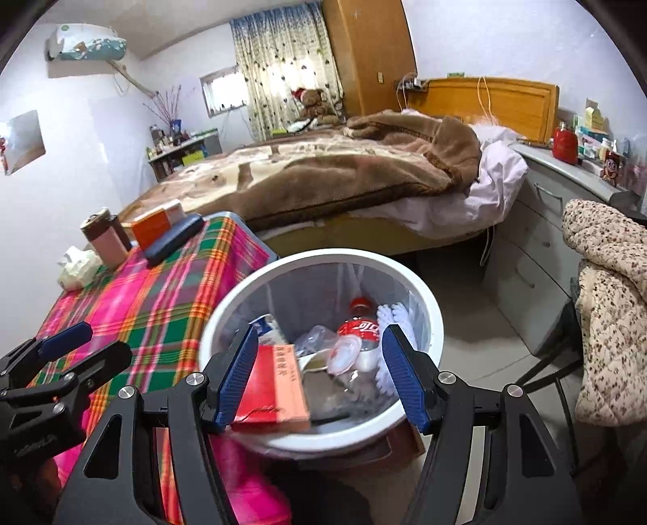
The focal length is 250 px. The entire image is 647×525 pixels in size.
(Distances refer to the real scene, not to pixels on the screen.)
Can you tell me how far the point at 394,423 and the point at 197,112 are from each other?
3.132 meters

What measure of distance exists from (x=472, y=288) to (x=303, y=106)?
2.438 metres

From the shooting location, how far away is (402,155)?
828 mm

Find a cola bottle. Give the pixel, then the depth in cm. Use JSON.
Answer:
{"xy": [360, 328], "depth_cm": 26.4}

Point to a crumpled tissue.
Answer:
(77, 263)

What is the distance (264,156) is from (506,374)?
1.541 meters

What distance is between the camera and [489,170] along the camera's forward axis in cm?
51.6

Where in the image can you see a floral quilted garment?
[606, 323]

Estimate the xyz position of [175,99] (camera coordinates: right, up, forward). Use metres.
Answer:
(-1.635, 1.943, 2.030)

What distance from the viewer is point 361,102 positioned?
5.499ft

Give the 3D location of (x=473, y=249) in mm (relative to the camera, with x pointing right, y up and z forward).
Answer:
(736, 86, 1009)

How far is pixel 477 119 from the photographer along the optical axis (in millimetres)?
942

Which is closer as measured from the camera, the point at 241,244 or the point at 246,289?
the point at 246,289

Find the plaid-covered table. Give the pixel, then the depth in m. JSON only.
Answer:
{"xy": [161, 307], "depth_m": 0.297}

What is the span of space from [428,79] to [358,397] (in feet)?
6.424

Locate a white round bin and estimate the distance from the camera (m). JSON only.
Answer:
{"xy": [323, 257], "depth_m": 0.322}

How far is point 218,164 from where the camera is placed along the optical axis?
4.780 feet

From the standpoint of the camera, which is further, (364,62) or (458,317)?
(364,62)

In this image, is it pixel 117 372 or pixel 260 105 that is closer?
pixel 117 372

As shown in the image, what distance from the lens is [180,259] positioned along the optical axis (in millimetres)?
394

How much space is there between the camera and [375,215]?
0.661 metres

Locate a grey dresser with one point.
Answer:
(538, 226)

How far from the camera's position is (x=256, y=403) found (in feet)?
0.539
